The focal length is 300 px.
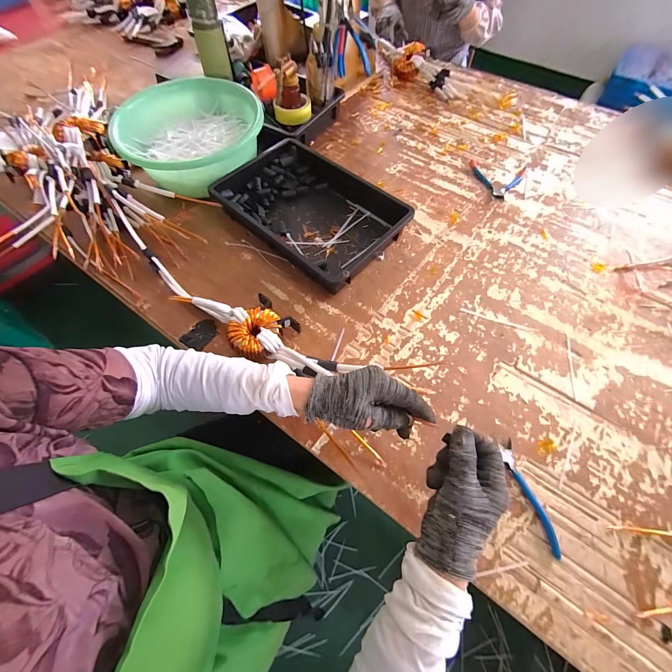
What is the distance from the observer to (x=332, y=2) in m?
0.70

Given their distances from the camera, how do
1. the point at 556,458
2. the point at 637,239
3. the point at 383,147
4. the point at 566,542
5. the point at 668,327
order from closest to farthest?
the point at 566,542, the point at 556,458, the point at 668,327, the point at 637,239, the point at 383,147

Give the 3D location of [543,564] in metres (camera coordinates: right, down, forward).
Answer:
(0.267, 0.295, 0.381)

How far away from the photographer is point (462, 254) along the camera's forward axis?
2.014 feet

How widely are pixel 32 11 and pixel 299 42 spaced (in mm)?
1137

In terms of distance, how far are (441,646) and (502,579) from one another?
18.7 centimetres

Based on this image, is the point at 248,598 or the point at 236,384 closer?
the point at 236,384

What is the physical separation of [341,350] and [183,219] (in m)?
0.45

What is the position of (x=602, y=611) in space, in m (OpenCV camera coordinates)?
(0.324, 0.334, 0.359)

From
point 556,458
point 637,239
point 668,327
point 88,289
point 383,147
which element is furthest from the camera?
point 88,289

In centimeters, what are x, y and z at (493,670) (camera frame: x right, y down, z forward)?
(45.3, 96.0, 84.9)

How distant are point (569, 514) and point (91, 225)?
96.3cm

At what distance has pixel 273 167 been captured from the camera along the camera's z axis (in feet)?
2.23

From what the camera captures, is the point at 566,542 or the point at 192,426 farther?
the point at 192,426

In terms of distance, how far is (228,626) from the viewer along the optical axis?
0.39m

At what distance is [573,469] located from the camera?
1.417 feet

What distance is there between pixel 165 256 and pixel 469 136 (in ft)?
2.69

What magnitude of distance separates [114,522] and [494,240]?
739 millimetres

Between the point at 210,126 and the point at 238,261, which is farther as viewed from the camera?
the point at 210,126

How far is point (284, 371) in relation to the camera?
354 millimetres

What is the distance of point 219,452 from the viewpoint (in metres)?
0.51

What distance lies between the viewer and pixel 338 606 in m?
0.92

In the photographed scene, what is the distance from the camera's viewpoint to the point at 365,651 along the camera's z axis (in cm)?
28.2
